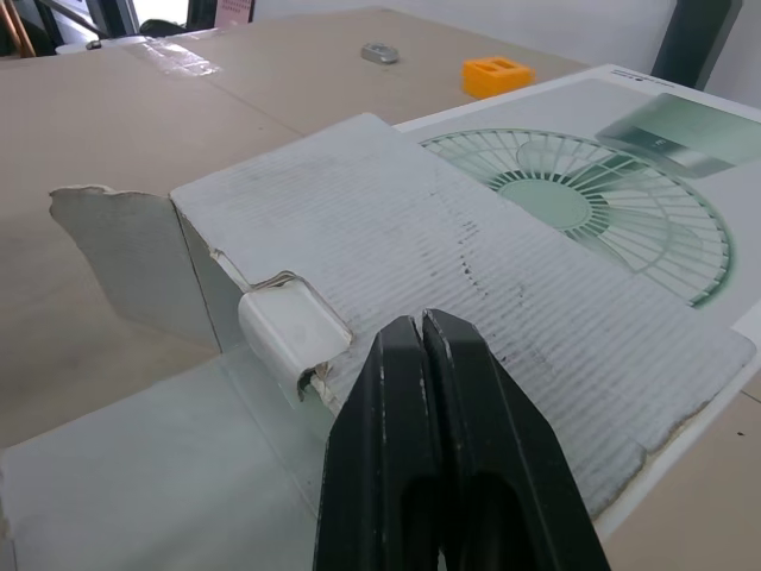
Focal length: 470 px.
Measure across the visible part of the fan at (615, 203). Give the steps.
Actual size ≈ 10.1 cm
Edge pixels: (480, 129), (729, 266)
Size in pixels = √((729 − 480)² + (266 − 129)²) = 284 px
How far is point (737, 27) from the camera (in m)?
0.538
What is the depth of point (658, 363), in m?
0.103
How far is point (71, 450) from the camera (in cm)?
16.7
